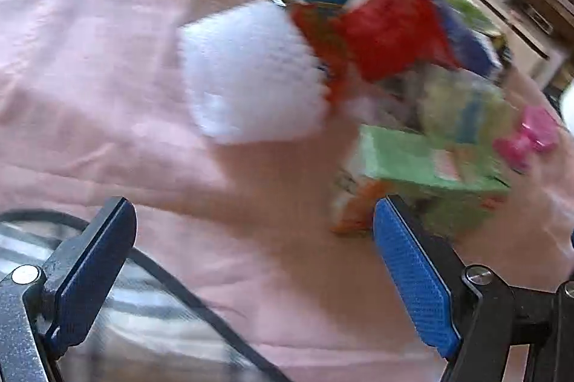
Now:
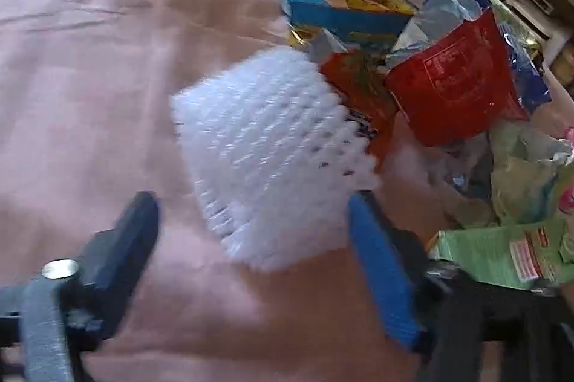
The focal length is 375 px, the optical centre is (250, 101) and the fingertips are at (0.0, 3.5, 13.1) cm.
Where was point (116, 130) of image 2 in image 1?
[134, 59]
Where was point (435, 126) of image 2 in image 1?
[373, 63]
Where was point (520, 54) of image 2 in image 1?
[460, 23]
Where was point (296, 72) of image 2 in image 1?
[270, 16]
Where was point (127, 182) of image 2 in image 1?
[138, 93]
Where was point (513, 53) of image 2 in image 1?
[453, 21]
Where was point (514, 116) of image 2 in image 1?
[445, 62]
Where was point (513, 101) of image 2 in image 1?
[441, 46]
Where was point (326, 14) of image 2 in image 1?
out of view
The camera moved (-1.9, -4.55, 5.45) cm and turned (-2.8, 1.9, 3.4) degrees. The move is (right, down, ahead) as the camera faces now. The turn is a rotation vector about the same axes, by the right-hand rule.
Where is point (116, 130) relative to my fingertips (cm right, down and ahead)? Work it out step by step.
Same point in image 1: (134, 59)
Lens distortion: small
With the camera's turn undone = (134, 59) rotated by (2.8, -1.9, -3.4) degrees = (117, 47)
Disparity in y = 47 − 130 = -83 px
Pixels from centre = 47 − 101 = -54 px
Depth = (focal length × move down − pixels from centre × move ahead) ÷ disparity = (375 × (-4.55) − (-54) × 5.45) ÷ (-83) = (-1706.25 − (-294.3)) ÷ (-83) = -1411.95 ÷ (-83) = 17.0 cm
Right of the camera ≈ -6.4 cm
Down from the camera ≈ 1.4 cm
Offset = (right, down, depth) − fingertips = (-6.4, 1.4, 17.0) − (0.0, 3.5, 13.1) = (-6.4, -2.1, 3.9) cm
Between the fingers? no
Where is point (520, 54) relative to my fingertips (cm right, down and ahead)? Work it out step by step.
Same point in image 1: (460, 23)
Lens distortion: too large to triangulate
Depth by eye ≈ 16.9 cm
Right of the camera ≈ 15.2 cm
Down from the camera ≈ -2.7 cm
Offset = (right, down, depth) − fingertips = (15.2, -2.7, 16.9) − (0.0, 3.5, 13.1) = (15.2, -6.2, 3.8) cm
Between the fingers? no
